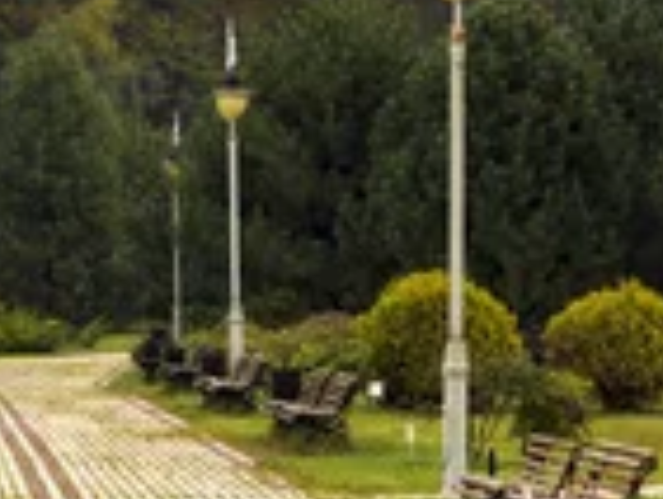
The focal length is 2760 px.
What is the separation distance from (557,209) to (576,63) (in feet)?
8.76

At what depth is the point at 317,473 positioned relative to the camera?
24.4 metres

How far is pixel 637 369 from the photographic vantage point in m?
34.4

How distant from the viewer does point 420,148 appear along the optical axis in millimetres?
45872

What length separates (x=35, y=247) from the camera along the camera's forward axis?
218 ft

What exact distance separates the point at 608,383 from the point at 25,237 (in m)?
34.0

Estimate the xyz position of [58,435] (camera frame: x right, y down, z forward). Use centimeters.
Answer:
(-297, 203, 3080)

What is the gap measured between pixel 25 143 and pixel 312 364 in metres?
32.3

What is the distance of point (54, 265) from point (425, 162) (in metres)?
22.7

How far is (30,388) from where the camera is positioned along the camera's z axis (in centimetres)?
4236

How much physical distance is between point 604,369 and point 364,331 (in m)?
3.03

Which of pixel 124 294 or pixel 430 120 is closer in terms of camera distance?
pixel 430 120

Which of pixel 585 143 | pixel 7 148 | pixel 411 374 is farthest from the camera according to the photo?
pixel 7 148

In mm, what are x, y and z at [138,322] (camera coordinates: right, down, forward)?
(-4600, 1744, 67193)

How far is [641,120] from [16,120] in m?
23.6

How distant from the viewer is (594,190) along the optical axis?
4591 cm

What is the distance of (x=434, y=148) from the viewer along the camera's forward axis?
150 ft

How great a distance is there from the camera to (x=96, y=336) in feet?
210

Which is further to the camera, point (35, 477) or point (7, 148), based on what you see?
point (7, 148)

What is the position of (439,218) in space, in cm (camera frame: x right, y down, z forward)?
(177, -50, 4518)

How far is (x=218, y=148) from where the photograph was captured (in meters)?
51.8

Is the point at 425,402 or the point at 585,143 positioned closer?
the point at 425,402

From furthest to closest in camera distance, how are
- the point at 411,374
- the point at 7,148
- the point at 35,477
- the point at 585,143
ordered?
the point at 7,148, the point at 585,143, the point at 411,374, the point at 35,477
